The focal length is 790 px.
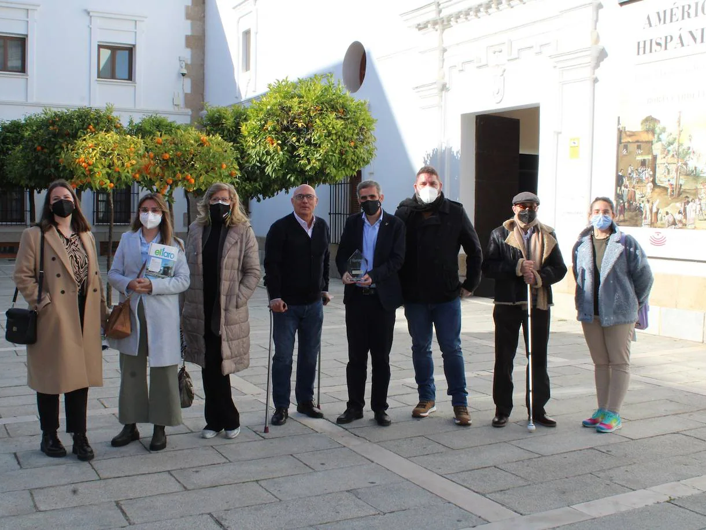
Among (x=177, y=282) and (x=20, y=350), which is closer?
(x=177, y=282)

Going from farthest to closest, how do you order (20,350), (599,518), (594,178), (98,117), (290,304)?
(98,117) → (594,178) → (20,350) → (290,304) → (599,518)

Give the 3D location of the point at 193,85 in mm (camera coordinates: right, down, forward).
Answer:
(-4936, -5553, 24566)

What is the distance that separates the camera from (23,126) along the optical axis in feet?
57.6

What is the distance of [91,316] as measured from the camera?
16.2 feet

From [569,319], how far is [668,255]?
1.87 m

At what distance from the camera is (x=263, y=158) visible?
1311cm

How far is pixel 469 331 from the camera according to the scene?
34.2ft

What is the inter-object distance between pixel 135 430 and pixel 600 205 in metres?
3.52

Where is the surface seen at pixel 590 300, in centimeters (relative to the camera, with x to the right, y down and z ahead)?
(165, 25, 554)

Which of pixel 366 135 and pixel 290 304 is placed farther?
pixel 366 135

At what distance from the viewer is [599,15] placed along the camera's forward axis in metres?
10.5

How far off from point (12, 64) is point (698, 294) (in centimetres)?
1995

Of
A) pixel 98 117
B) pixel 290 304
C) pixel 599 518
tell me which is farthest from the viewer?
pixel 98 117

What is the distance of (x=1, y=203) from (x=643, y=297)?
838 inches

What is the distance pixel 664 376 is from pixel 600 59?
4.85 metres

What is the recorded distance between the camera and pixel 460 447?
5205 mm

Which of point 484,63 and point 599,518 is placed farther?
point 484,63

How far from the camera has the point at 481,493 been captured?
4349mm

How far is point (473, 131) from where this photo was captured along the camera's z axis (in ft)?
43.8

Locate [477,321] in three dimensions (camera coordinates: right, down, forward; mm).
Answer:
(1781, 812, 11333)

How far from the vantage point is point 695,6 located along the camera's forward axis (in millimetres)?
9276

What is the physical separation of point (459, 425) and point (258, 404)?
1.66 metres
